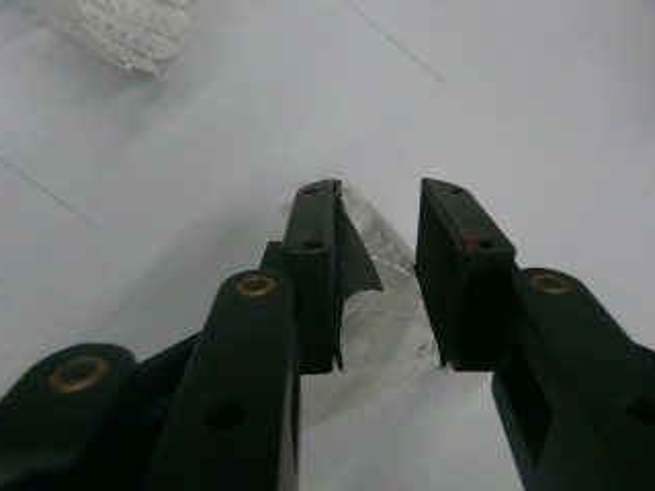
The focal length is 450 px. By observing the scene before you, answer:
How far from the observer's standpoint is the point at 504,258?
0.259 feet

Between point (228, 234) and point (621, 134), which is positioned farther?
point (621, 134)

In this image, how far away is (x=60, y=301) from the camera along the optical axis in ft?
0.43

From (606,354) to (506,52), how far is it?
158mm

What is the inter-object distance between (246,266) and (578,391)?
4.21 inches

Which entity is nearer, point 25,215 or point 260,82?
point 25,215

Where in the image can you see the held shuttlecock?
(379,297)

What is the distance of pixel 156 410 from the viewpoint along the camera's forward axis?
0.07m

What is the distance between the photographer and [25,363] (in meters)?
0.13

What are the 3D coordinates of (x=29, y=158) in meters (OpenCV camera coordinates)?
(-0.088, -0.026, 0.137)

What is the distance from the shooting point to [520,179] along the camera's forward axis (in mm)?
170

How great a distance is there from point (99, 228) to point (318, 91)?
0.09m

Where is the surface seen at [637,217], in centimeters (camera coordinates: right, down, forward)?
(13.2, -1.2, 17.9)

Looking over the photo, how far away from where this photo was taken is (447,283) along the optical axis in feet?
0.29

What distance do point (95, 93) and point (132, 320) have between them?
0.07 m

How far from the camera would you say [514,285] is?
0.08 m

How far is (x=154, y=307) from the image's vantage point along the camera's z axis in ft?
0.45
